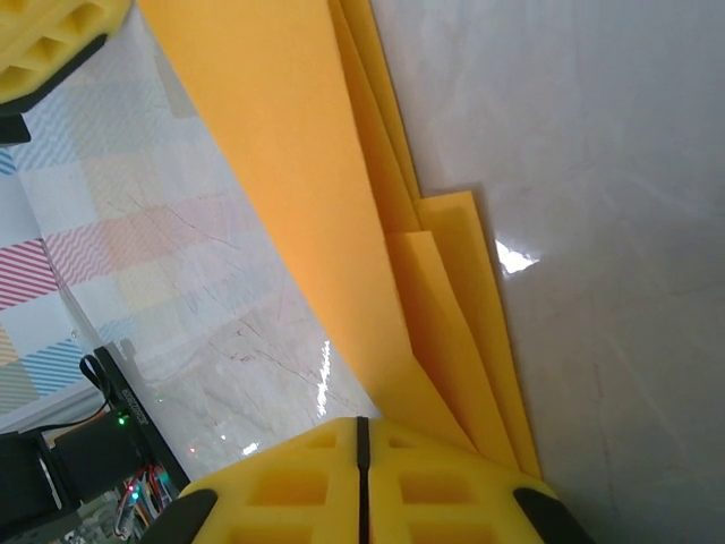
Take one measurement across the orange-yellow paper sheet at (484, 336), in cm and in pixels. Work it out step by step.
Physical size ≈ 4.3 cm
Opposite edges: (443, 196), (525, 472)
Size in pixels = √((525 − 443)² + (472 − 196)²) = 288 px
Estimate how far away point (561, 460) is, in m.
0.062
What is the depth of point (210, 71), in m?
0.091
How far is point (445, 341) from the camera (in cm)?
6.8
